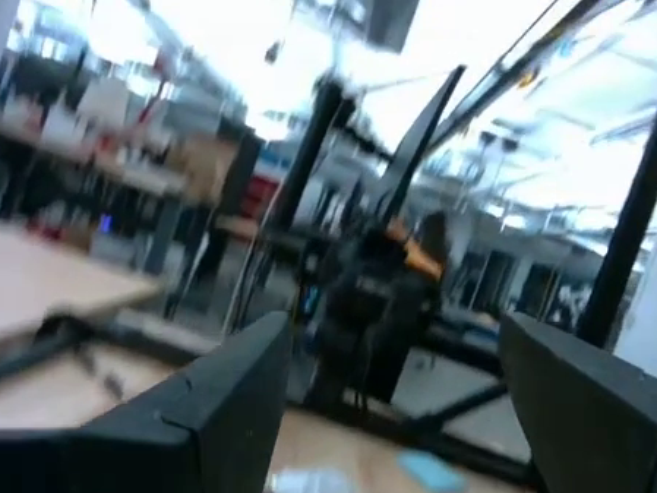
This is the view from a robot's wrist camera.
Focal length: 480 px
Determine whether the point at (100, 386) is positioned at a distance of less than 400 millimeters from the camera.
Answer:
no
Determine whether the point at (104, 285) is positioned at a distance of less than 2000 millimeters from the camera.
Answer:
yes
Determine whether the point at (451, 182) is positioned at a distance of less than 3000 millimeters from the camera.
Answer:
no
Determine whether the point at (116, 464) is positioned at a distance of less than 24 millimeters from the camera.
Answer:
no
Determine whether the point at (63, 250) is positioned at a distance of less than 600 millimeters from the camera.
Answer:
no
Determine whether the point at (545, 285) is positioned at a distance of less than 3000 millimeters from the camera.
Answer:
no
